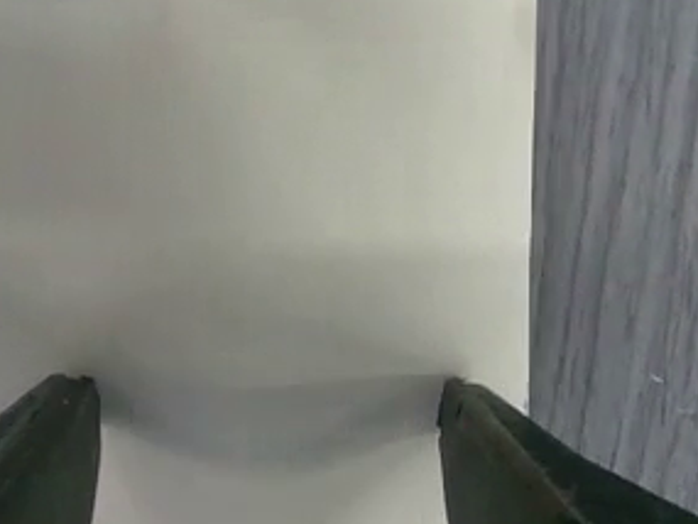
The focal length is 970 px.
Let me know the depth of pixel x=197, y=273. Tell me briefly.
13.9 centimeters.
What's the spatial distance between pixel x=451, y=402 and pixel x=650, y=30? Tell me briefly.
~5.7 centimeters
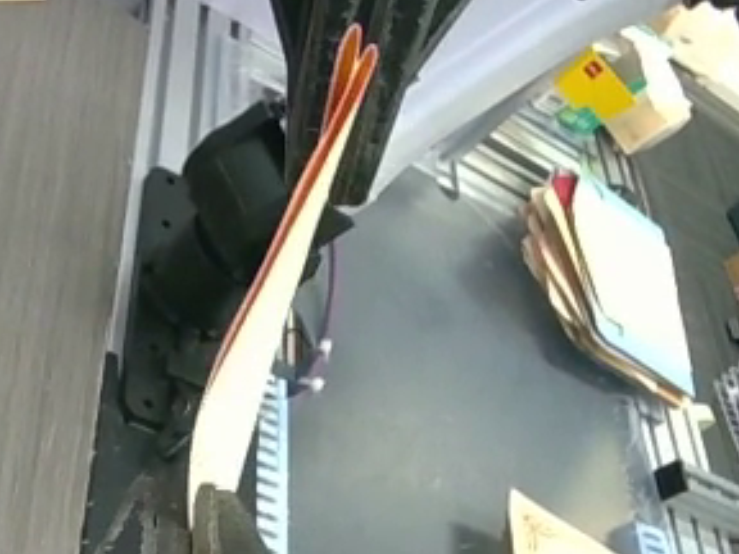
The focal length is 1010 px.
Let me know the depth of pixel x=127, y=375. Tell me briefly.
56.2 centimeters.
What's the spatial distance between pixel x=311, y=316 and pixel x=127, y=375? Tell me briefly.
~17.4 centimeters
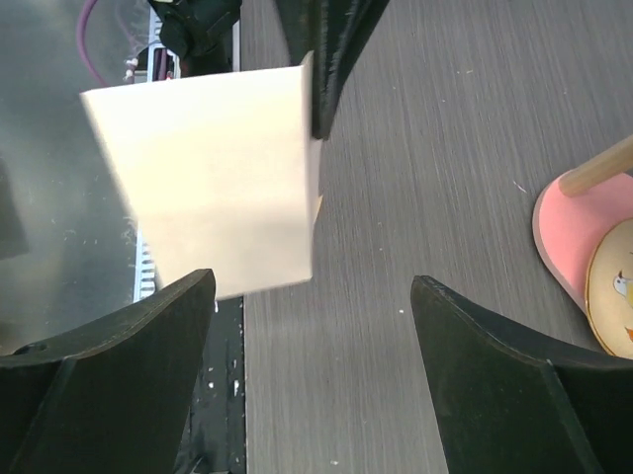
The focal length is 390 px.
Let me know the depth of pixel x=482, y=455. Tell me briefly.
8.9 centimeters.
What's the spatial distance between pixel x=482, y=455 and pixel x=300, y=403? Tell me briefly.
~37.9 centimeters
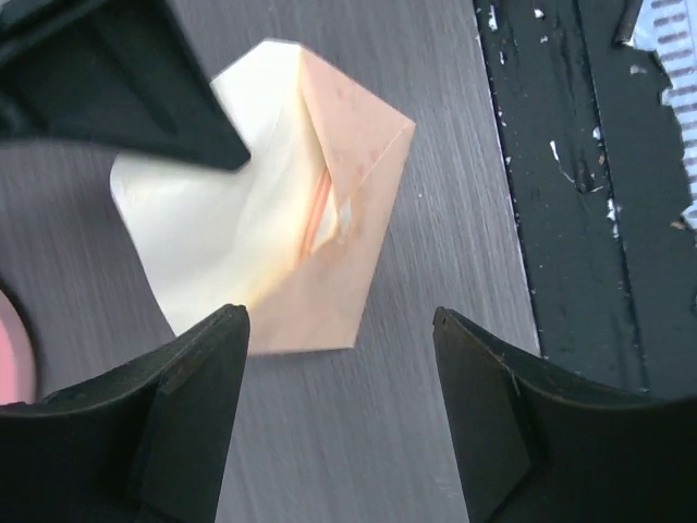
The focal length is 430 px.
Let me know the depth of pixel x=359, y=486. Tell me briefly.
30.7 centimeters.
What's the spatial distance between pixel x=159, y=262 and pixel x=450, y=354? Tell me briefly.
~12.5 centimeters
